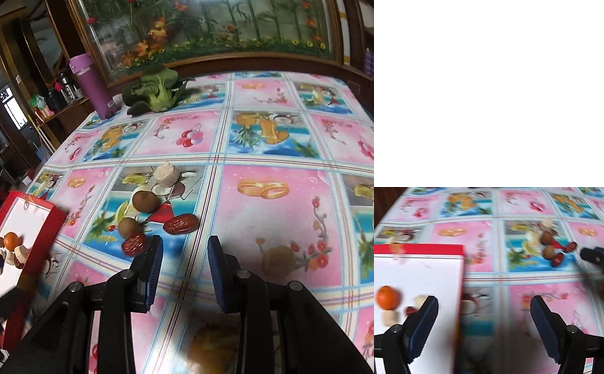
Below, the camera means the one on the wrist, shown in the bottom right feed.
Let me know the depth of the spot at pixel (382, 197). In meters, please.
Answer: 0.960
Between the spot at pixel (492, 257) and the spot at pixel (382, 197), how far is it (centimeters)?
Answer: 137.7
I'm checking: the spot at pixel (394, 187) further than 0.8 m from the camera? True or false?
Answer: True.
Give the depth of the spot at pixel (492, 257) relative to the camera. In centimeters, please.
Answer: 23.4
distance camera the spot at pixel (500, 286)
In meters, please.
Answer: 0.206
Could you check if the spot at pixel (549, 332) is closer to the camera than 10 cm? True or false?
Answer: True.
